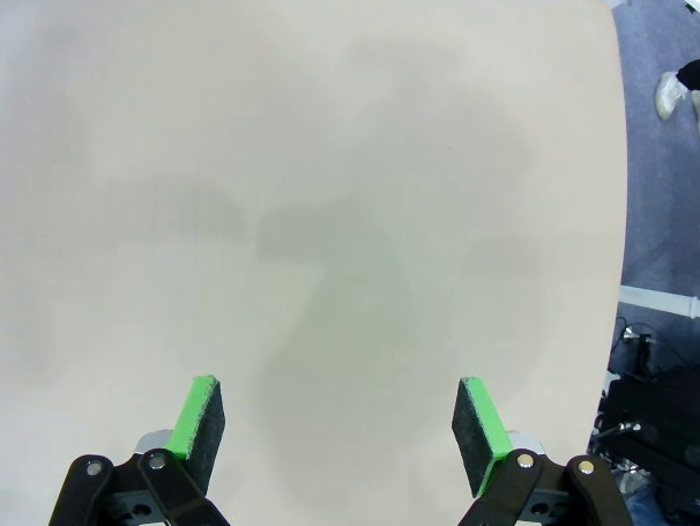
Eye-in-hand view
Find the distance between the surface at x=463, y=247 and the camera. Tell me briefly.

Estimated at 11.4 inches.

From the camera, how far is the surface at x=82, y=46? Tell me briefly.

9.3 inches, roughly.

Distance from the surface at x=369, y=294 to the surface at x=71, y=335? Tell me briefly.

About 8.4 inches apart.

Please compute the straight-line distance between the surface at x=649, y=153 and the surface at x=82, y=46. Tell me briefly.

70.9 inches or so.

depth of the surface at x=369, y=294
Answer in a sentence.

I'd estimate 11.0 inches.

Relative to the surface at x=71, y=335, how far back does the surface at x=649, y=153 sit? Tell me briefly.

42.9 inches, approximately.

